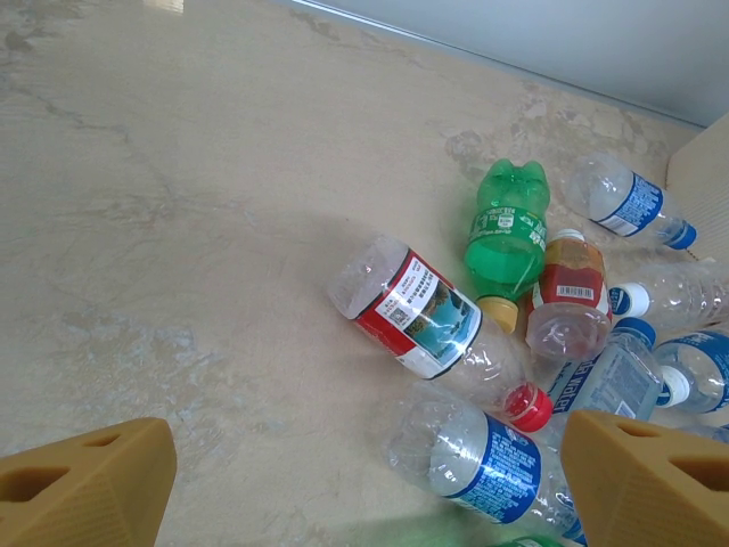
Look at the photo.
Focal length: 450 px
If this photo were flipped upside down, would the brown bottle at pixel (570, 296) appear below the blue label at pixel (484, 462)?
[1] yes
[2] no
1
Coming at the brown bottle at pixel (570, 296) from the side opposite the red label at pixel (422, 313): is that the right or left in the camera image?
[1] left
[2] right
2
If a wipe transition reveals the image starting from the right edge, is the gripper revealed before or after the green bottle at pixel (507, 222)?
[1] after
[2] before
1
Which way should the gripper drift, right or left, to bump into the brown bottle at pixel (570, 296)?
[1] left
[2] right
2
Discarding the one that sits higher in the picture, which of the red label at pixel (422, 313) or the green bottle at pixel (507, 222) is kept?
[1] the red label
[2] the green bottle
1
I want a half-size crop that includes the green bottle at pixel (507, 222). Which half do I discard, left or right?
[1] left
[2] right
1
